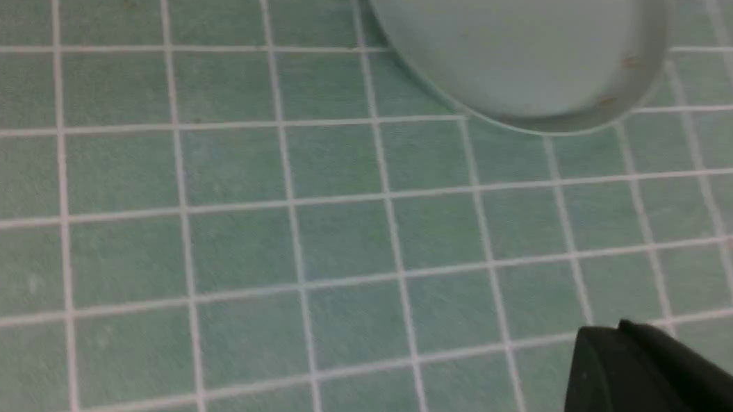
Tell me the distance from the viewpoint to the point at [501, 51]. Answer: roughly 36.1 cm
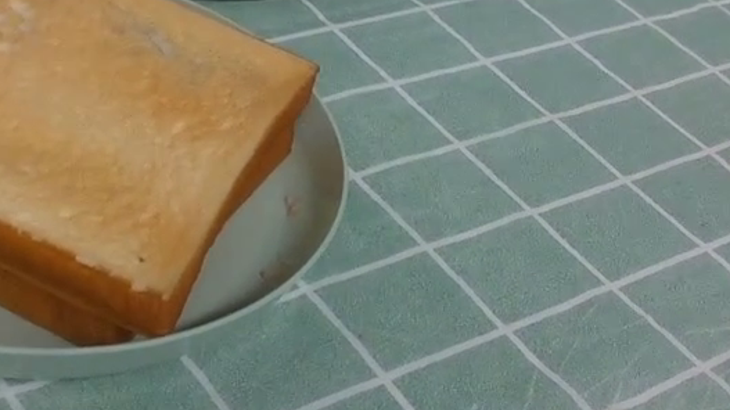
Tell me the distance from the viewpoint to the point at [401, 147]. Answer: roughly 45.4 cm
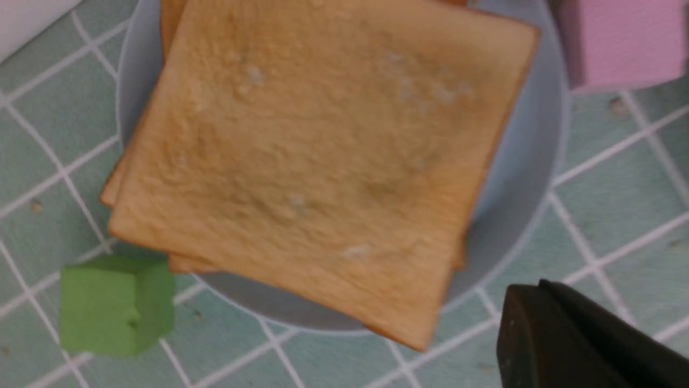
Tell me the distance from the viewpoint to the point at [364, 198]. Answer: roughly 17.3 cm
